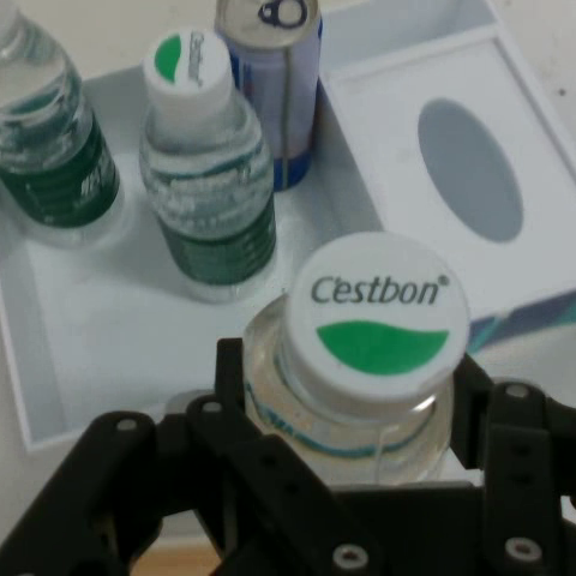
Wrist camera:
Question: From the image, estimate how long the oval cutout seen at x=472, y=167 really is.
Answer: Roughly 83 millimeters.

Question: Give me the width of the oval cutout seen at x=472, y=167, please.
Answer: Roughly 39 millimeters.

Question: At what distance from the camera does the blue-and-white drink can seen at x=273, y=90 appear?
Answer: Roughly 357 millimeters.

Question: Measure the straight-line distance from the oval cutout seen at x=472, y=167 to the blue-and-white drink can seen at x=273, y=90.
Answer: Roughly 108 millimeters.

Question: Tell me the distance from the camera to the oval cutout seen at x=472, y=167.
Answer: Roughly 367 millimeters.

